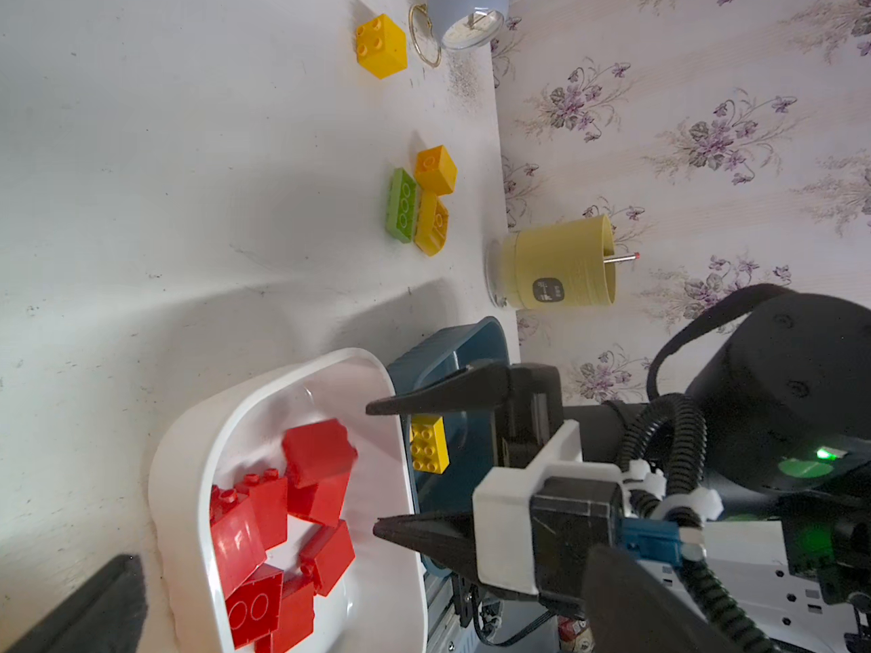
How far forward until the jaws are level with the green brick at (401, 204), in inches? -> 15.5 inches
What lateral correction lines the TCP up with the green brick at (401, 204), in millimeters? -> Right: 37 millimeters
